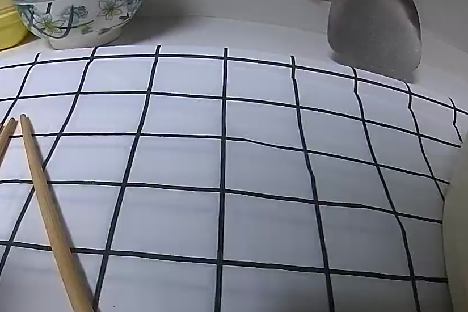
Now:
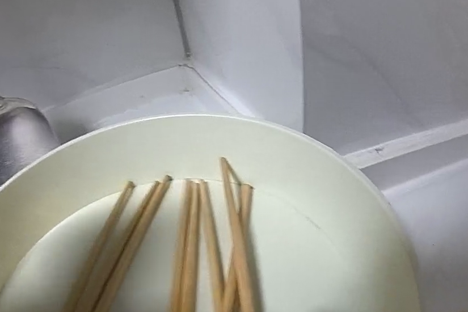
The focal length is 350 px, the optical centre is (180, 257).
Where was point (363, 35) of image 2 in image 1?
out of view
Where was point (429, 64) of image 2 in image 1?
out of view
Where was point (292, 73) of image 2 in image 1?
out of view
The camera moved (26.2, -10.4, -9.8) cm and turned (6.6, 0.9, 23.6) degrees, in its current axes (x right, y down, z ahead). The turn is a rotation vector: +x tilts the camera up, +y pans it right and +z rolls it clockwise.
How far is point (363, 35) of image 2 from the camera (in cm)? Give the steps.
In image 1: out of view, so can't triangulate
Depth by eye ~ 16.2 cm
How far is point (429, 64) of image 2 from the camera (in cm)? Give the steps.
In image 1: out of view, so can't triangulate
Depth by eye ~ 18.5 cm
